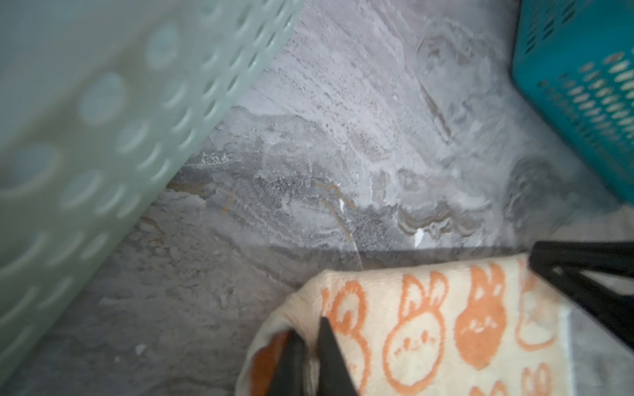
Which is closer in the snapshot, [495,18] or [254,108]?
[254,108]

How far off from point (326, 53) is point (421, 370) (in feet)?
0.625

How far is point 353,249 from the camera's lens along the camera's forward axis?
0.430 feet

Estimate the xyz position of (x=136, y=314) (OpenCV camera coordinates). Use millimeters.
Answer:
(-70, 42, 90)

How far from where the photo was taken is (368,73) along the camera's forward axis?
15.3 centimetres

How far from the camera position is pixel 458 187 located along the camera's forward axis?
17.3 centimetres

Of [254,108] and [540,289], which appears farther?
[540,289]

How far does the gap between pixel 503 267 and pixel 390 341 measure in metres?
0.112

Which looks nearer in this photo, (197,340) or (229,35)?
(229,35)

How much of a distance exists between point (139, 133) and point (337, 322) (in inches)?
4.27

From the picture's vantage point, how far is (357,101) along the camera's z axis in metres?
0.147

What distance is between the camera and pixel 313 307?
101 mm

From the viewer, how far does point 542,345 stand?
0.177 m

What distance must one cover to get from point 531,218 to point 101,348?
1.029ft

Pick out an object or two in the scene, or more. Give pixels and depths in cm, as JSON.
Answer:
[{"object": "towel", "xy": [428, 329], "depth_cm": 13.5}]

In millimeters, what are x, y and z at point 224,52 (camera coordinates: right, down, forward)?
(-26, -42, 66)

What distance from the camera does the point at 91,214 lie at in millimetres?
55

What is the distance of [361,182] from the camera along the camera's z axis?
0.139m
